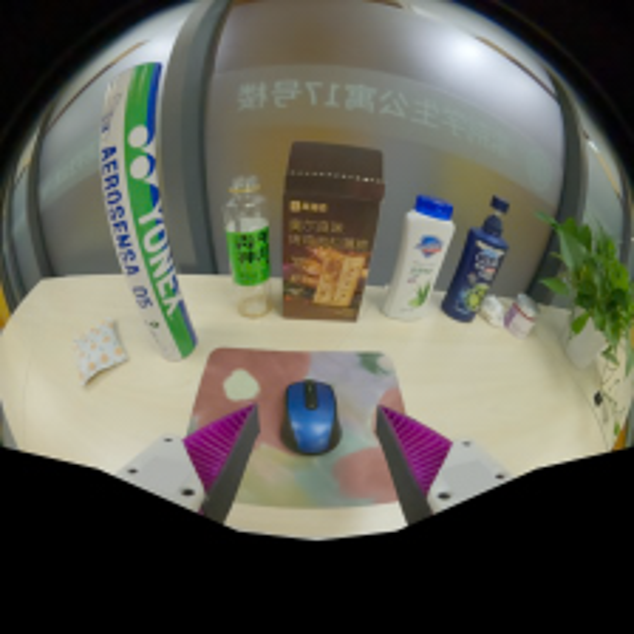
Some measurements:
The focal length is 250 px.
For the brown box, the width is 11 cm.
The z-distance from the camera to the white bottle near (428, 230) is 30 cm.
